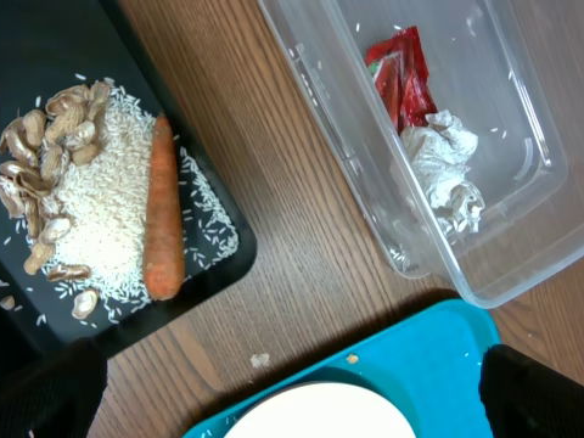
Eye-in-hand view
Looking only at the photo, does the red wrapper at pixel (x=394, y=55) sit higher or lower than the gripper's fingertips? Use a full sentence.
The red wrapper at pixel (x=394, y=55) is higher in the photo.
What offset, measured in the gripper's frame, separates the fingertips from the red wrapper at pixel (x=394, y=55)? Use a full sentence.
Using the gripper's own axes, the move from the fingertips to the red wrapper at pixel (x=394, y=55) is 7.3 centimeters right, 5.4 centimeters up and 24.4 centimeters forward.
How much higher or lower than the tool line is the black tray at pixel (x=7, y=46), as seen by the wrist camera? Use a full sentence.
Aligning the fingers with the black tray at pixel (x=7, y=46), as seen in the wrist camera, takes a vertical move of 6.2 centimeters up.
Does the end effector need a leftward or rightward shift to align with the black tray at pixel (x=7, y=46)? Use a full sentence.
With the gripper as reference, the black tray at pixel (x=7, y=46) sits to the left.
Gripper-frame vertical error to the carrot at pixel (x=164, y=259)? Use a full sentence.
In the tool frame, the vertical correction needed to align with the carrot at pixel (x=164, y=259) is 6.7 centimeters down.
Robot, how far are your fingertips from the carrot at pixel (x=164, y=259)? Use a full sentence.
The Euclidean distance from the gripper fingertips to the carrot at pixel (x=164, y=259) is 18.9 centimeters.
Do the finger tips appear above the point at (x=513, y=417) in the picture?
Yes.
